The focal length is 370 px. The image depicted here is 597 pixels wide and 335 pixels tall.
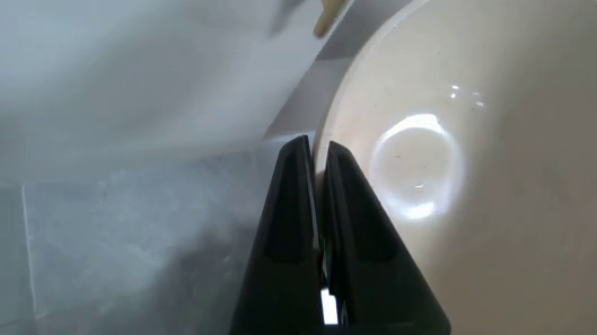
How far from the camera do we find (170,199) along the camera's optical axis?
29.09 inches

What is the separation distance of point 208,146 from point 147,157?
10.8 cm

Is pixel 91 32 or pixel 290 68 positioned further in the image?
pixel 290 68

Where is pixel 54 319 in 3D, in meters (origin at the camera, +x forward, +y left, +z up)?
(0.631, 0.431, -0.270)

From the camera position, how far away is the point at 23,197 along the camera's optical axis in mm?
630

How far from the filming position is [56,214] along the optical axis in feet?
2.148

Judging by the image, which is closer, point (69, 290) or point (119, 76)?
point (119, 76)

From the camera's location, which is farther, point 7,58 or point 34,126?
point 34,126

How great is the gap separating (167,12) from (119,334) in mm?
632

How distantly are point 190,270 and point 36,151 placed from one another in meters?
0.365

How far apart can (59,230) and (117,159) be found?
0.190m

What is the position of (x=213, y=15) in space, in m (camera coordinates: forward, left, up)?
(0.277, 0.064, 0.115)

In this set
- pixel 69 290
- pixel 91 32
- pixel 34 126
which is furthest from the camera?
pixel 69 290

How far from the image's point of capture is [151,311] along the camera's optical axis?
69.0cm

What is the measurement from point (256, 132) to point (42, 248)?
1.429 feet

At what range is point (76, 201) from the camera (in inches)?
26.38

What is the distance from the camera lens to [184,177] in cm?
75.6

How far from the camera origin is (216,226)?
0.760 metres

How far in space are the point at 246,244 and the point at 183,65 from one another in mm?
504

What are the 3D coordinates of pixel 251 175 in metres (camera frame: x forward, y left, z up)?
(0.810, 0.105, -0.017)

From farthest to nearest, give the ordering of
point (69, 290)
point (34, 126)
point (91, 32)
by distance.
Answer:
1. point (69, 290)
2. point (34, 126)
3. point (91, 32)

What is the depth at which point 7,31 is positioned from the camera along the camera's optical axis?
9.13 inches

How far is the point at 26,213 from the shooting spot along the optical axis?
24.87 inches
